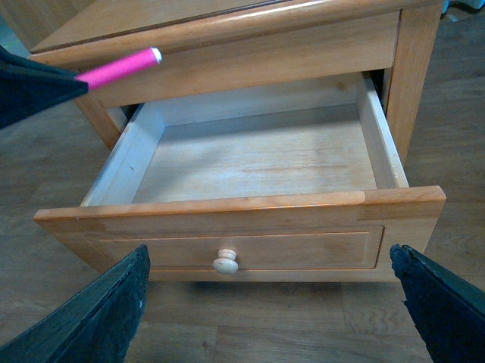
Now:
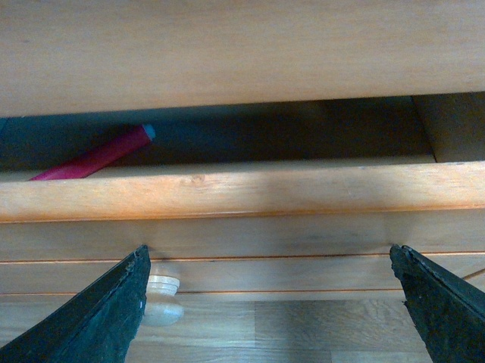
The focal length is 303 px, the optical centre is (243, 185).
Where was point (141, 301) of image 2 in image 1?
on the gripper
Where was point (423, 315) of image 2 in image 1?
on the gripper
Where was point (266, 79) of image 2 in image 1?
[275, 75]
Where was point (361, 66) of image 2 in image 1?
[296, 71]
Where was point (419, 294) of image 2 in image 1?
on the gripper
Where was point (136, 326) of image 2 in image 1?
on the gripper
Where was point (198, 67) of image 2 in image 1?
[259, 73]
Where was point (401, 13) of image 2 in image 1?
[300, 59]
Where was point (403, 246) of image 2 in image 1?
on the gripper
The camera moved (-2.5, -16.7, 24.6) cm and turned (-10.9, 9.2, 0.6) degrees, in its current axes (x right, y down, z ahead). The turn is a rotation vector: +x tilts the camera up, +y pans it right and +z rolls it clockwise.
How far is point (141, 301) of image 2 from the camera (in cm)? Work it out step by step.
In image 1: it moves with the camera, so can't triangulate
Depth by eye ≈ 8.9 cm
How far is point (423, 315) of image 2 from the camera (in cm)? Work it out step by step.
In image 1: it moves with the camera, so can't triangulate
Depth by eye ≈ 8.5 cm
